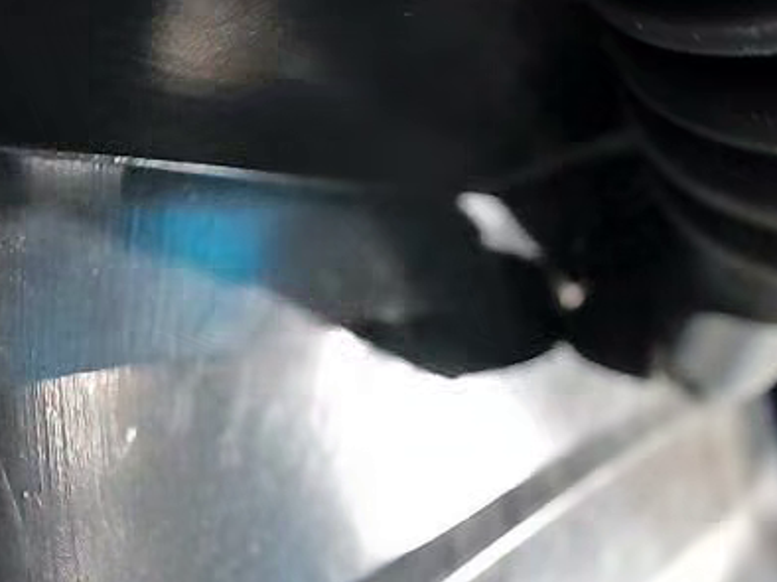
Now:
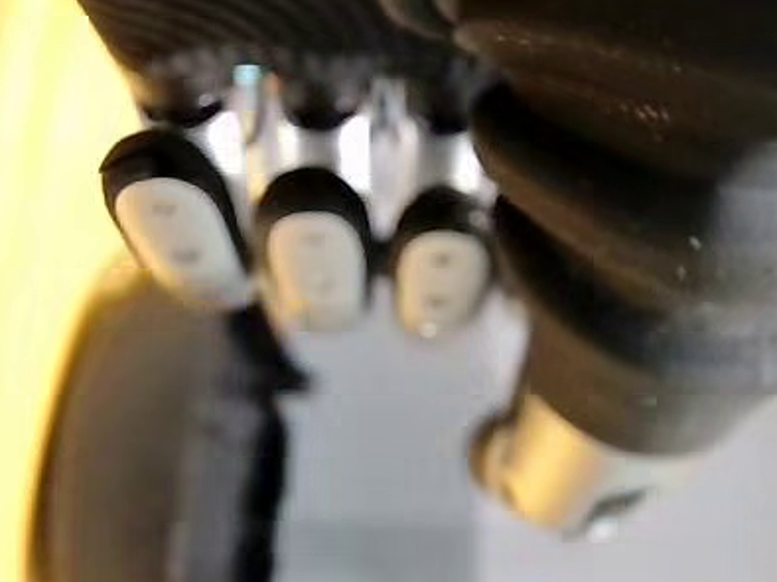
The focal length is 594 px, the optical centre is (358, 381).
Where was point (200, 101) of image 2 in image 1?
moved
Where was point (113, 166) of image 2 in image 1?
moved
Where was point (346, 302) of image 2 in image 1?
moved
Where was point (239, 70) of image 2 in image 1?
moved
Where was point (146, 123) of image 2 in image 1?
moved
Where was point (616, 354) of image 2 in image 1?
on the gripper
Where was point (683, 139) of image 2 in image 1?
on the gripper
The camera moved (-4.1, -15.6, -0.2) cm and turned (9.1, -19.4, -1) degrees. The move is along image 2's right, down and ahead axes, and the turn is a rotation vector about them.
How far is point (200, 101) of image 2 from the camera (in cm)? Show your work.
Match in image 1: it moved, so can't triangulate
Estimated depth ≈ 9.4 cm
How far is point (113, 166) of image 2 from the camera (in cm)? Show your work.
Match in image 1: it moved, so can't triangulate
Estimated depth ≈ 9.6 cm
